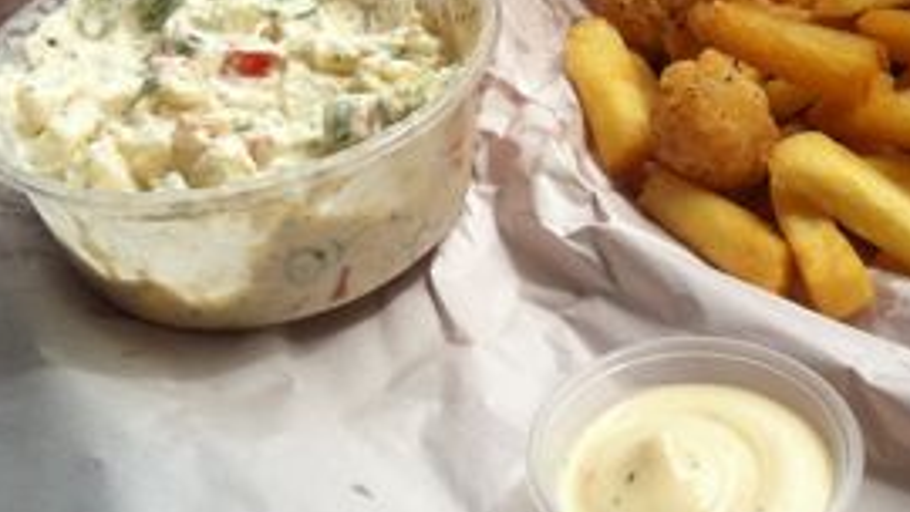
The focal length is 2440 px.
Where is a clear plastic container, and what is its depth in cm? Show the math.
Pixel: (301, 200)
Edge pixels: (79, 267), (497, 25)
Size in pixels = √((497 - 79)² + (267 - 25)²) = 483 px
Actual size ≈ 9.9 cm
Distance from the camera = focal length · actual size / size in pixels = 2440 · 9.9 / 483 = 50.0 cm
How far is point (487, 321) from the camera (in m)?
0.521
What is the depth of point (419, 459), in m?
0.488
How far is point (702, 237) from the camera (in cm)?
53.0
